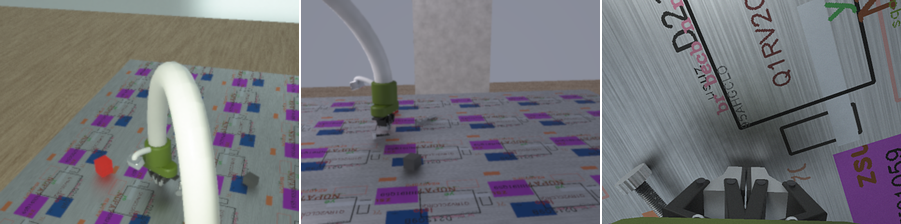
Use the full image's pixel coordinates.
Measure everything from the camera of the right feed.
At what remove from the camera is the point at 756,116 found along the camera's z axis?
4.81 inches

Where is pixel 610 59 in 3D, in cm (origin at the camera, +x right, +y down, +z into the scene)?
(-7.5, -2.8, 11.5)

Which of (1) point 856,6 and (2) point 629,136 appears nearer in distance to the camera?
(1) point 856,6

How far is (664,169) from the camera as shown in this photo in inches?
5.32

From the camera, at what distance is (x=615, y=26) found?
11.0cm

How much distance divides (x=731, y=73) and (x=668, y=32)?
0.124 ft

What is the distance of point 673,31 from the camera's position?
11.0 centimetres

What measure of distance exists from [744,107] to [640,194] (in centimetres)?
7.9

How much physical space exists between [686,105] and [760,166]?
0.057 metres

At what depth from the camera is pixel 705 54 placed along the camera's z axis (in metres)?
0.113

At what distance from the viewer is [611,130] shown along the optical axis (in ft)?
0.421

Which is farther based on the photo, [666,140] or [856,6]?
[666,140]

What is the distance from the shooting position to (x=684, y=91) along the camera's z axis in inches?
4.70

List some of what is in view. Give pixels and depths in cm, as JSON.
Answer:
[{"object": "bolt", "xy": [642, 189], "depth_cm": 12.6}]

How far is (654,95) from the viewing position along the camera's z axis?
121mm

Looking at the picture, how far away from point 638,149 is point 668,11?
0.269 feet

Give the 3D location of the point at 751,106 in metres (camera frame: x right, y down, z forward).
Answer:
(0.000, -0.003, 0.121)
